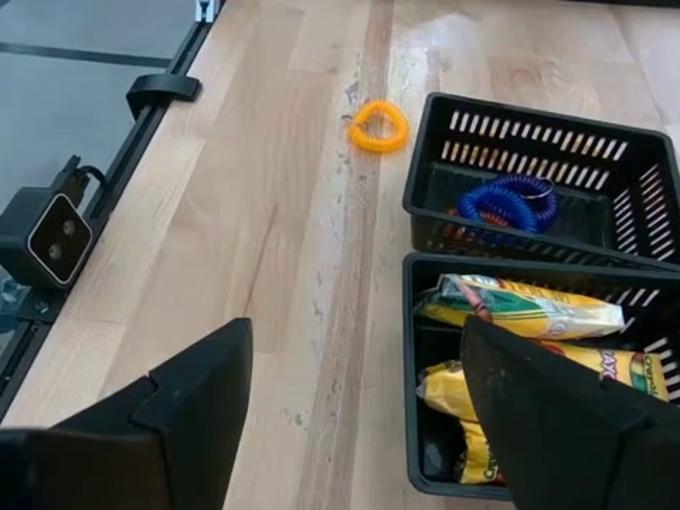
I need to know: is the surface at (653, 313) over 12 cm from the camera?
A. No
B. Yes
B. Yes
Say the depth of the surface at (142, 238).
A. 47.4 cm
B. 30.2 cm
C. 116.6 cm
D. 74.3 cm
B. 30.2 cm
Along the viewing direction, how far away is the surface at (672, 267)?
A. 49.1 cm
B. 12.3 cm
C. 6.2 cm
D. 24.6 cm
D. 24.6 cm
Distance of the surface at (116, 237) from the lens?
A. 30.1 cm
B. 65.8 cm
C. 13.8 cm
A. 30.1 cm
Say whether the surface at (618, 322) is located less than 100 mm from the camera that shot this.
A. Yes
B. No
B. No
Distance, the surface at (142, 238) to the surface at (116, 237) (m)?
0.018 m
